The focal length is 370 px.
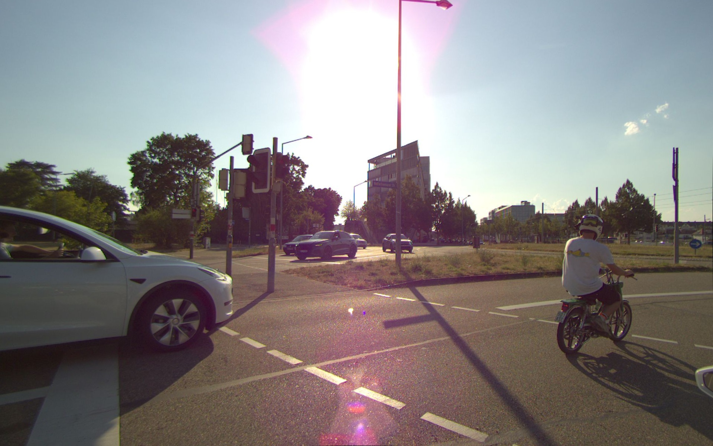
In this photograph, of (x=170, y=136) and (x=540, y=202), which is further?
(x=540, y=202)

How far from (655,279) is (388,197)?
62.4 metres

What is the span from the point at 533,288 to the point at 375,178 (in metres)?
5.98

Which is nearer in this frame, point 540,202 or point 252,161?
point 252,161

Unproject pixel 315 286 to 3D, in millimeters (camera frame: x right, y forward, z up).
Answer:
(-1044, 8800, -1408)

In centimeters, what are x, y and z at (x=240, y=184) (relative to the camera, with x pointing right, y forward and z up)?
(-361, 1108, 119)

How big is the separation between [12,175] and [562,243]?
86.7 metres

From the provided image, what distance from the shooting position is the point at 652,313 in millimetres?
6573

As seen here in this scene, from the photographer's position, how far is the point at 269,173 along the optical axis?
8.54 meters

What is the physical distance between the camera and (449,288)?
8916 millimetres

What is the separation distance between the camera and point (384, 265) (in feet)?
41.4

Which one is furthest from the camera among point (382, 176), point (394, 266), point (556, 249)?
point (382, 176)

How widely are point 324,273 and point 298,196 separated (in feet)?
177

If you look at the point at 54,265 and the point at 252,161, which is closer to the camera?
the point at 54,265

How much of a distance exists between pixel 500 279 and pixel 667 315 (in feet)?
14.1

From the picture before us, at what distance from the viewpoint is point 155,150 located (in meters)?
65.6

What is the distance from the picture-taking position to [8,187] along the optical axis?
63113mm

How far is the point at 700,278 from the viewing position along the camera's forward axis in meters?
11.5

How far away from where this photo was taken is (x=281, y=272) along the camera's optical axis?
11386 millimetres

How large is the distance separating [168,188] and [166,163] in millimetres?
10597

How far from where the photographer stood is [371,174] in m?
12.4

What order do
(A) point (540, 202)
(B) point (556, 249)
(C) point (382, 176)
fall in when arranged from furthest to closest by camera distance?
(A) point (540, 202) > (C) point (382, 176) > (B) point (556, 249)

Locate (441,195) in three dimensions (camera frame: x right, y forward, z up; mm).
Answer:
(16846, 74788, 5875)
